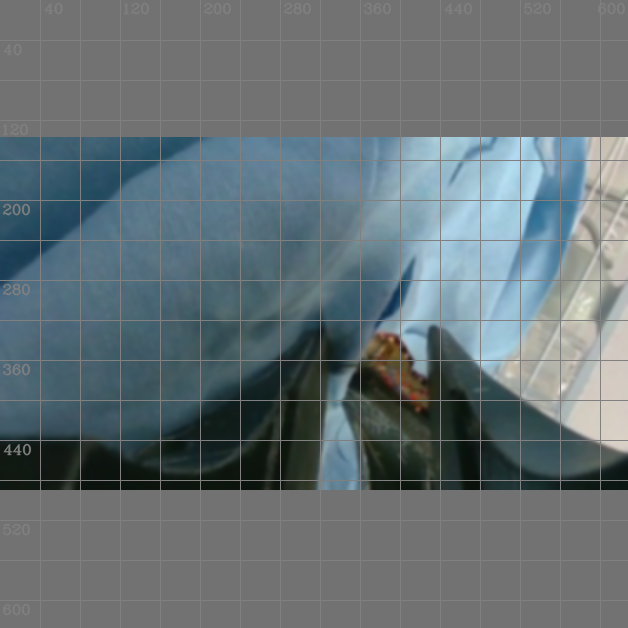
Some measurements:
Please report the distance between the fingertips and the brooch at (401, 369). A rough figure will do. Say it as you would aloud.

One centimetre

